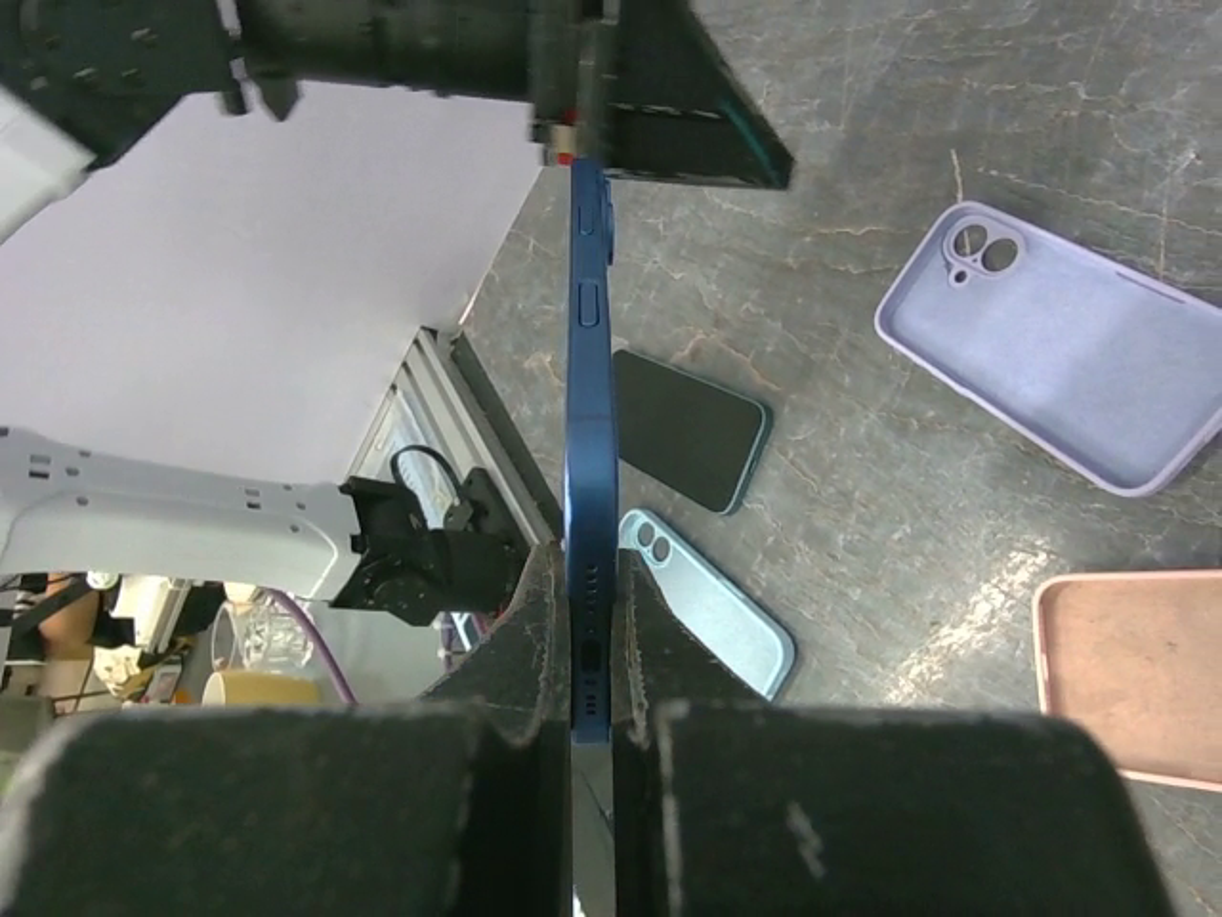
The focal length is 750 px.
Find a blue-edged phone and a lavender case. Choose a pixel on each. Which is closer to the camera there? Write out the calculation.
Blue-edged phone: pixel (592, 453), depth: about 10.5 cm
Lavender case: pixel (1083, 352), depth: about 31.6 cm
Comparison: 10.5 < 31.6
Answer: blue-edged phone
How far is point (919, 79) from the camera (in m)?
0.394
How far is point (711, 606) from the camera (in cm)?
44.0
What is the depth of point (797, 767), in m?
0.032
